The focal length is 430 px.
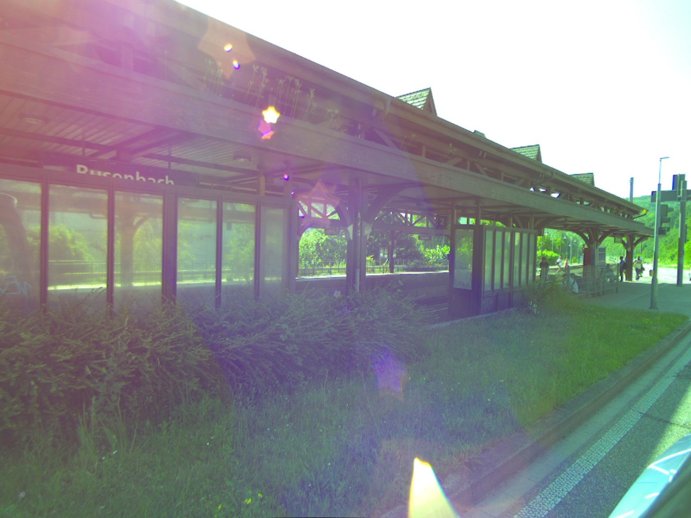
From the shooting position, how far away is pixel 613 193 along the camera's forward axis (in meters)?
23.2

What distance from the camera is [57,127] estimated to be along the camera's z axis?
461 cm

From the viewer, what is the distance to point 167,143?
582 centimetres

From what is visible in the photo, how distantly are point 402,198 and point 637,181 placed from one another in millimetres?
51936

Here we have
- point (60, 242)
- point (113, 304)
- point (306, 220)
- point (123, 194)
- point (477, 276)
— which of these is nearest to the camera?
point (113, 304)

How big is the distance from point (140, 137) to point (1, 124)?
142cm

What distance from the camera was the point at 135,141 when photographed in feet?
18.0

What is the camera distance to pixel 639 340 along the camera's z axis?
7.20 m

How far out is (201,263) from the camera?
509 centimetres

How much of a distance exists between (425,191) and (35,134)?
7.39 m

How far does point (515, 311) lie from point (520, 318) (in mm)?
1202

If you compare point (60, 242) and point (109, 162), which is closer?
point (60, 242)

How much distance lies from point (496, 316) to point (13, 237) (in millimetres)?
8969

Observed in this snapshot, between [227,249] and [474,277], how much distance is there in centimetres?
728

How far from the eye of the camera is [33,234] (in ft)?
12.6

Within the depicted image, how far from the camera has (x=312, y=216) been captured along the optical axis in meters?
24.9

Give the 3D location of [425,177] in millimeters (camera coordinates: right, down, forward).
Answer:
(1414, -1403, 7701)

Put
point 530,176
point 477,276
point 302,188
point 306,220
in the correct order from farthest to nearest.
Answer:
1. point 306,220
2. point 530,176
3. point 477,276
4. point 302,188

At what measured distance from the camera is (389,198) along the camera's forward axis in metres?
10.2

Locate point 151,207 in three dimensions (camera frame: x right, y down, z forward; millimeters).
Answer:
(-2169, -554, 4665)

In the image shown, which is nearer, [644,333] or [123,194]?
[123,194]

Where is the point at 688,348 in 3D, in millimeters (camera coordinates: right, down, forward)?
(5725, 1444, 7577)
